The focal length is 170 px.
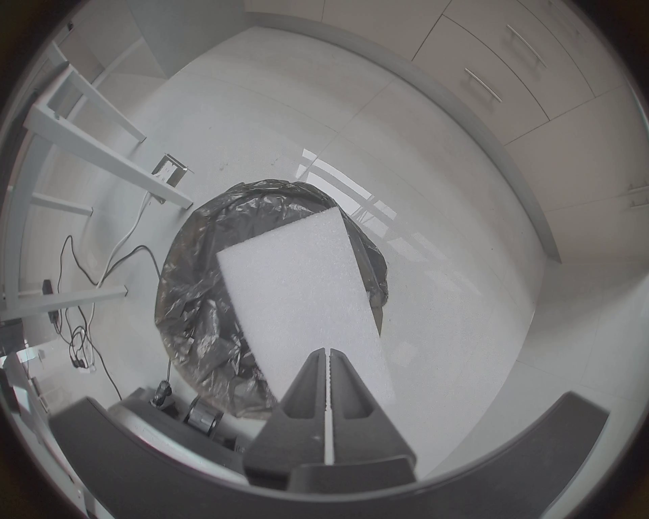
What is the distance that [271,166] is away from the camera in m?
0.393

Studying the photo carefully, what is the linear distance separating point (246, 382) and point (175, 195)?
1.276ft

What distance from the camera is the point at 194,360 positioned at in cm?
12.9

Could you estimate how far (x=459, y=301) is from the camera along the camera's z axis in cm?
46.1

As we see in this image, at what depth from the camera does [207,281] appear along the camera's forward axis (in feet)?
0.452

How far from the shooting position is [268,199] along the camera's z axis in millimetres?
144

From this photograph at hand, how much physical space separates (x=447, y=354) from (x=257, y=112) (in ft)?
3.083

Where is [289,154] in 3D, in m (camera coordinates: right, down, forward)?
(-0.089, -0.266, 0.400)

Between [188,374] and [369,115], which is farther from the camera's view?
[369,115]

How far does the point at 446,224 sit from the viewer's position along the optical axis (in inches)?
18.04

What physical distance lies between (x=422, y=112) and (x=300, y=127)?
45.9cm

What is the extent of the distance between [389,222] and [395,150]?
0.230m

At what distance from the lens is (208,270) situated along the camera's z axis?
0.139 m

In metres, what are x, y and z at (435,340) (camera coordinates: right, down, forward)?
(0.335, 0.245, 0.445)

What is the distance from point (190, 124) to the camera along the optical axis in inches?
14.11

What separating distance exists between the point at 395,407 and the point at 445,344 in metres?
0.252

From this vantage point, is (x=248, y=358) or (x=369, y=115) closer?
(x=248, y=358)

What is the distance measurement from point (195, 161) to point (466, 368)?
3.601ft

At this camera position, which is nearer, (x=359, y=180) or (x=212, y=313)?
(x=212, y=313)

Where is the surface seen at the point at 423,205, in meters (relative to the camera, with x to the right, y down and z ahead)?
(0.281, -0.155, 0.448)

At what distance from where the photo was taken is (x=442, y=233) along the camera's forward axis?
17.93 inches
